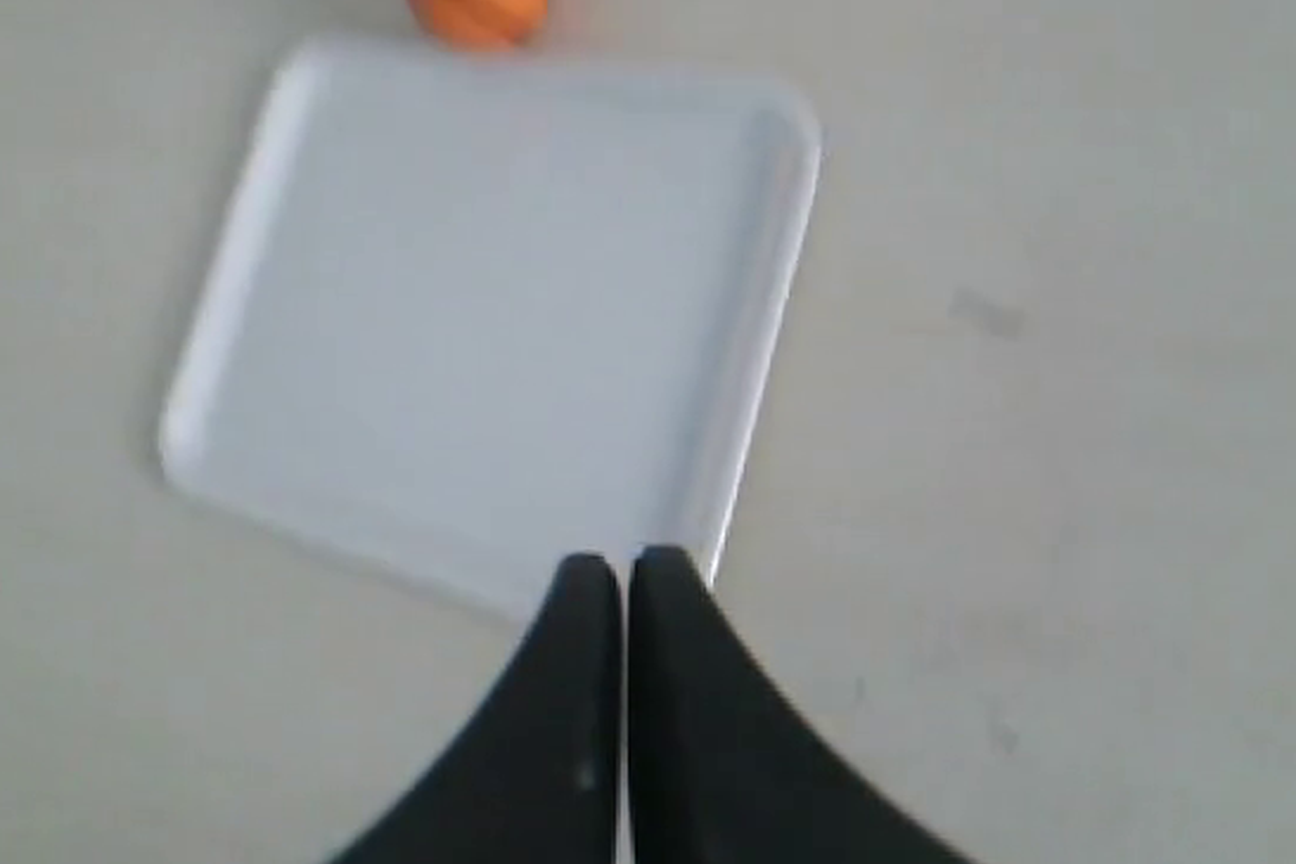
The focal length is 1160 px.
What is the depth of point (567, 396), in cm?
43.9
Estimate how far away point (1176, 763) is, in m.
0.330
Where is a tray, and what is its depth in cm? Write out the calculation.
Location: (484, 339)
Endpoints: (417, 581), (550, 65)
Apparent size = √((550 − 417)² + (581 − 65)²) = 533 px
True size ≈ 21.4 cm
Distance from the camera = focal length × true size / apparent size = 1160 × 21.4 / 533 = 46.6 cm
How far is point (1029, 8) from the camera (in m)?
0.404
